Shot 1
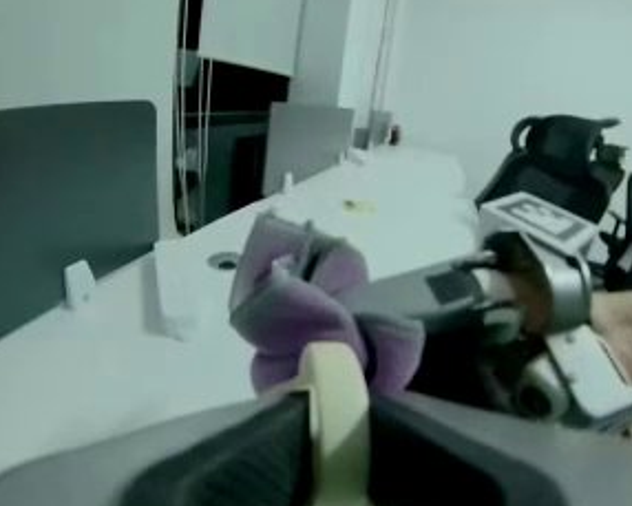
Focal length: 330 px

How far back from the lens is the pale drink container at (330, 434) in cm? It's roughly 10 centimetres from the lens.
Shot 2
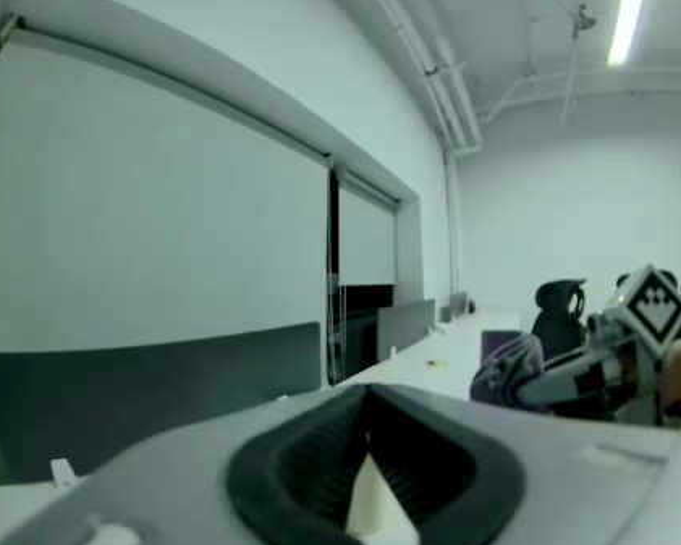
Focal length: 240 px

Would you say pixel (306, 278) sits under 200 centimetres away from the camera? Yes
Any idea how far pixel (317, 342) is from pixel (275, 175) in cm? I'd say 63 centimetres.
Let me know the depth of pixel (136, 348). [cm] Its depth is about 38 centimetres.
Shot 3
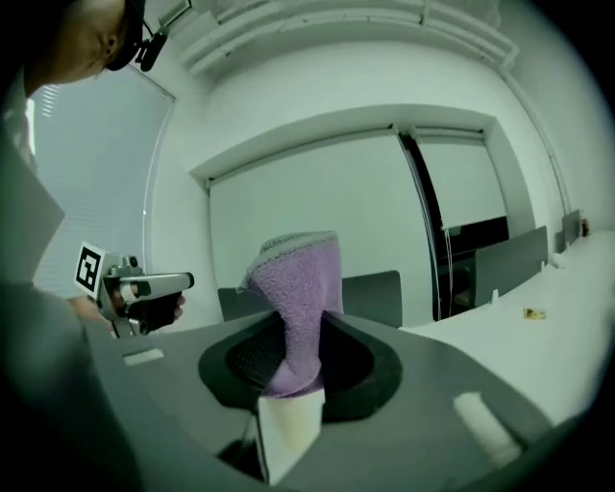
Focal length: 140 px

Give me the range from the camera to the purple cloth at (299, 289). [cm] The purple cloth at (299, 289) sits about 9 centimetres away.
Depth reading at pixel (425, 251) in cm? The depth is 61 centimetres.
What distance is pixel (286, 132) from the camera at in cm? Roughly 68 centimetres.
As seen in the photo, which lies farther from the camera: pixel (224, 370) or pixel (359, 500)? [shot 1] Probably pixel (224, 370).
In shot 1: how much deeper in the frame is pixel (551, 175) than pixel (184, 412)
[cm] Estimated 42 centimetres.
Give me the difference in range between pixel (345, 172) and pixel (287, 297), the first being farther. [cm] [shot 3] Close to 63 centimetres.
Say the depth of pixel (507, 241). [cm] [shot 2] 243 centimetres, roughly.
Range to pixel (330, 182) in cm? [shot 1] Roughly 113 centimetres.
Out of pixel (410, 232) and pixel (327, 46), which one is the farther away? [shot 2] Pixel (410, 232) is deeper.
